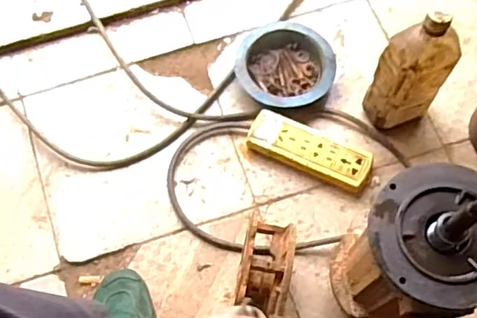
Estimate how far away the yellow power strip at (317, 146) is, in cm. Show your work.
Endpoints: (250, 126), (370, 177)
Actual size ≈ 19.6 cm
Size in pixels = √((370 - 250)² + (177 - 126)²) = 130 px
Focal length ≈ 530 px
Distance = focal length · actual size / size in pixels = 530 · 19.6 / 130 = 79.9 cm
